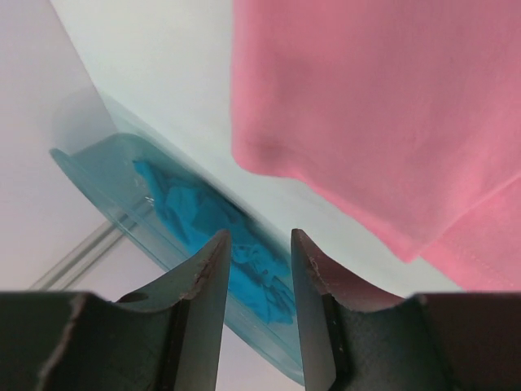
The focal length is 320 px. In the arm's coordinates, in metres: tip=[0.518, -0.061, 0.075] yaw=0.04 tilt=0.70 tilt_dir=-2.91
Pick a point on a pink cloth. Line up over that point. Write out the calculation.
Pink cloth: at (383, 102)
Where the gripper would land: (320, 169)
Error right in the picture ≈ 0.018 m
Error up in the picture ≈ 0.054 m
Picture right, in the arm's axes = (cos(yaw), sin(yaw)) = (cos(0.04), sin(0.04)) = (0.999, 0.040)
Picture up, in the arm's axes = (-sin(yaw), cos(yaw)) = (-0.040, 0.999)
Move = error right · picture right + error up · picture up = 0.018 · (0.999, 0.040) + 0.054 · (-0.040, 0.999) = (0.016, 0.055) m
Target = tip + move = (0.518, -0.061) + (0.016, 0.055) = (0.534, -0.006) m
Distance to move = √(0.016² + 0.055²) = 0.057 m
Lined up before the move (within 0.02 m)? 0.057 ≥ 0.02, so no
